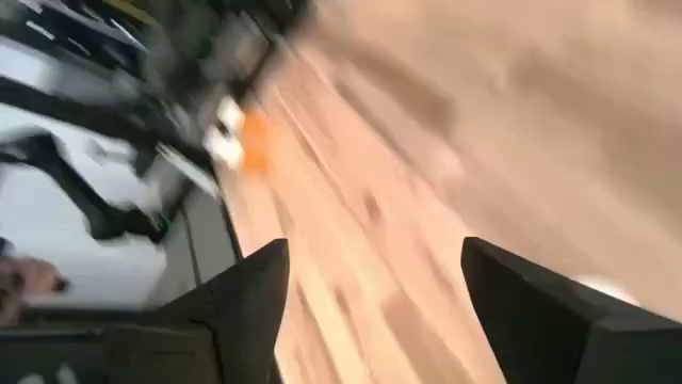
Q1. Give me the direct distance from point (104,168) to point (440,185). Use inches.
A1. about 118.4 inches

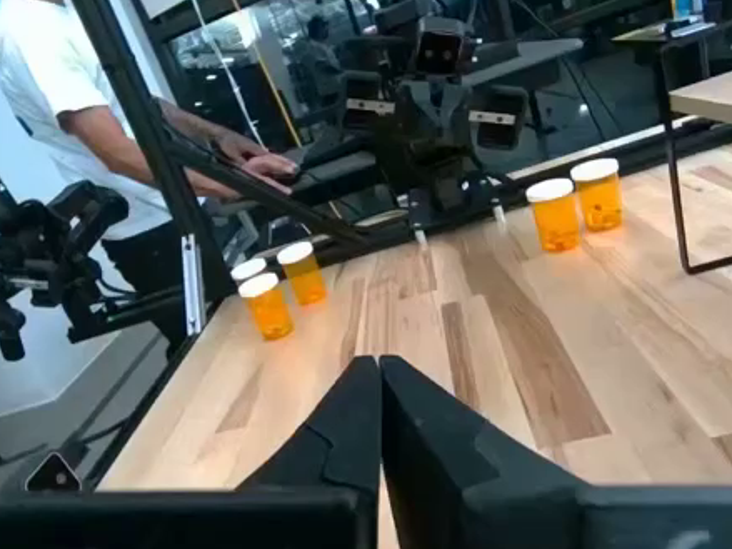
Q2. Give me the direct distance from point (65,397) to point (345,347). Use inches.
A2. about 107.7 inches

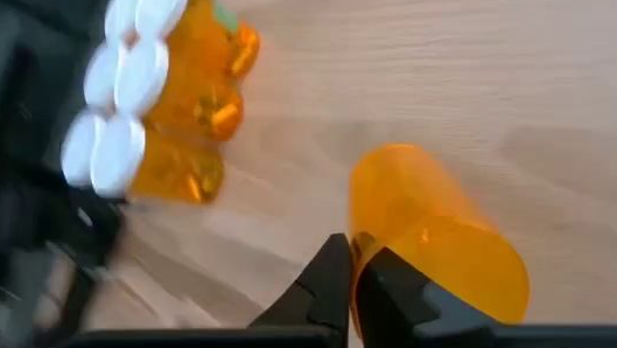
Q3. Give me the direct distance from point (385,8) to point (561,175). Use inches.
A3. about 4.8 inches

